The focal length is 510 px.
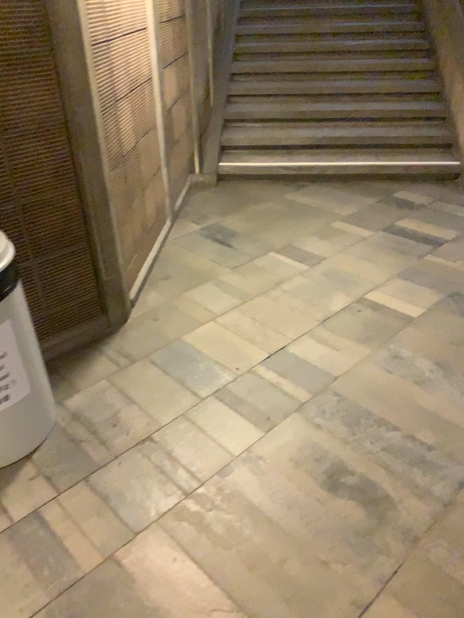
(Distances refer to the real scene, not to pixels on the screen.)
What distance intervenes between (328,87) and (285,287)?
301 cm

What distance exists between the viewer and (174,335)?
242 centimetres

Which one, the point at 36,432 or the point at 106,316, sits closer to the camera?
the point at 36,432

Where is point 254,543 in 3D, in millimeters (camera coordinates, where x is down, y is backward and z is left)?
(705, -1500, -67)

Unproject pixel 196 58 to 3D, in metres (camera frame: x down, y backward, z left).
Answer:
(-2.03, -4.26, 0.29)

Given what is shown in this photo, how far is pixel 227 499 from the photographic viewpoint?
1.63 metres

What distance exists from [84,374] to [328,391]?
103cm

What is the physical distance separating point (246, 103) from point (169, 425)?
3833 millimetres

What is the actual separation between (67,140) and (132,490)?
1.34m

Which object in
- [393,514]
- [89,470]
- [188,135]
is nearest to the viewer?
[393,514]

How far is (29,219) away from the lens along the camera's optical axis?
6.61 feet

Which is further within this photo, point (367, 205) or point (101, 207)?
point (367, 205)

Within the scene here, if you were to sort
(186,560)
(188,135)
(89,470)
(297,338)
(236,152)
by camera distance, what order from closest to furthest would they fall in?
(186,560) → (89,470) → (297,338) → (188,135) → (236,152)

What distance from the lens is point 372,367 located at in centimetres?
219

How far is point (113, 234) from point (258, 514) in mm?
1372

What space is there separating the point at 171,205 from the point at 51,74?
1723 millimetres

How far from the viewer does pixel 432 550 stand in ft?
4.81

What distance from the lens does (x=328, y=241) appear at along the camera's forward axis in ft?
10.8

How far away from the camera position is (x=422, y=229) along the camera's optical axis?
3.40 m

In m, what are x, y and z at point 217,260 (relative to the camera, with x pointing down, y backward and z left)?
(-0.25, -3.07, 0.08)

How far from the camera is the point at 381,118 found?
4.58 m

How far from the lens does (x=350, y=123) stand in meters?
4.61

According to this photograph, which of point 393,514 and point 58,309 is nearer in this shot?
point 393,514
